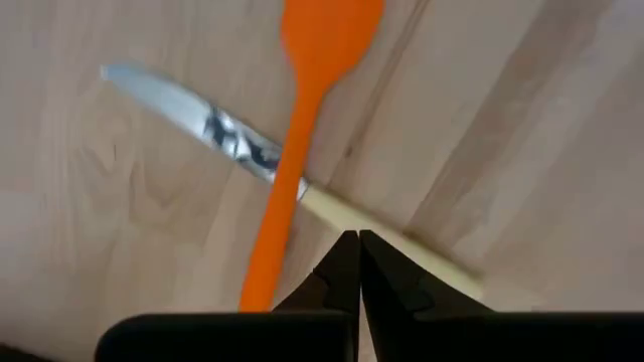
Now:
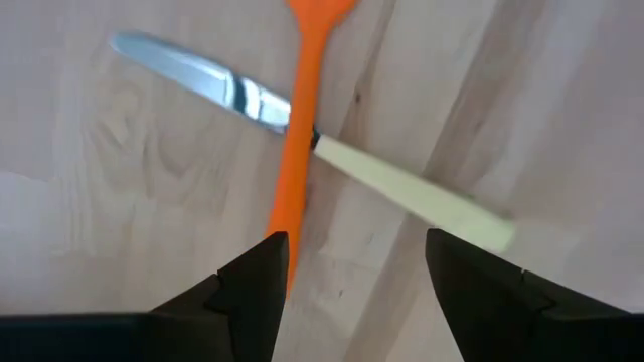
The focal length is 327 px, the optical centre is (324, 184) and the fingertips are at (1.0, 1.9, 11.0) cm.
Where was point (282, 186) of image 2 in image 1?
[265, 228]
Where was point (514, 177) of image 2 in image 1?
[492, 241]
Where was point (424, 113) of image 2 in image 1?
[412, 173]
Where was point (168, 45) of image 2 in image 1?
[163, 79]
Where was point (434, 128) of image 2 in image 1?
[420, 188]
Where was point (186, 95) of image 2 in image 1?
[176, 129]
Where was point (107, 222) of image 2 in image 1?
[88, 240]
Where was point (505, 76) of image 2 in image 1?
[500, 142]
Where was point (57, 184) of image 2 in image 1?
[42, 201]
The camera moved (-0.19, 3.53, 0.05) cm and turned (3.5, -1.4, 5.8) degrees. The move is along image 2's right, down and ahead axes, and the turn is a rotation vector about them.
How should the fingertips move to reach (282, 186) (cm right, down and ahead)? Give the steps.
Same point in image 1: (265, 228)
Lens distortion: small
Corrected for the turn = (265, 228) rotated by (-3.5, 1.4, -5.8) degrees = (278, 254)
Shift in y = 254 - 186 = 68 px
Pixels from centre = 254 - 184 = 70 px
Depth = (focal length · move down - pixels from centre · move ahead) / shift = (327 · 3.53 - 70 · 0.05) / 68 = (1154.31 - 3.5) / 68 = 1150.81 / 68 = 16.9 cm
Right of the camera = (x - centre x) · depth / focal length = (282 - 324) · 16.9 / 327 = -2.2 cm
Down from the camera = (y - centre y) · depth / focal length = (186 - 184) · 16.9 / 327 = 0.1 cm
From the fingertips = (right, down, depth) - fingertips = (-2.2, 0.1, 16.9) - (1.0, 1.9, 11.0) = (-3.2, -1.8, 5.9) cm
Would the fingertips close on that exact spot? no
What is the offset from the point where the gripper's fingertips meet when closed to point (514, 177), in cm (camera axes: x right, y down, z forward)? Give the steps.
Same point in image 1: (492, 241)
Lens distortion: small
Corrected for the turn = (492, 241) rotated by (-3.5, 1.4, -5.8) degrees = (510, 244)
Shift in y = 244 - 177 = 67 px
Pixels from centre = 244 - 184 = 60 px
Depth = (focal length · move down - pixels from centre · move ahead) / shift = (327 · 3.53 - 60 · 0.05) / 67 = (1154.31 - 3) / 67 = 1151.31 / 67 = 17.2 cm
Right of the camera = (x - centre x) · depth / focal length = (514 - 324) · 17.2 / 327 = 10.0 cm
Down from the camera = (y - centre y) · depth / focal length = (177 - 184) · 17.2 / 327 = -0.4 cm
From the fingertips = (right, down, depth) - fingertips = (10.0, -0.4, 17.2) - (1.0, 1.9, 11.0) = (9.0, -2.3, 6.2) cm
Would the fingertips close on that exact spot? no
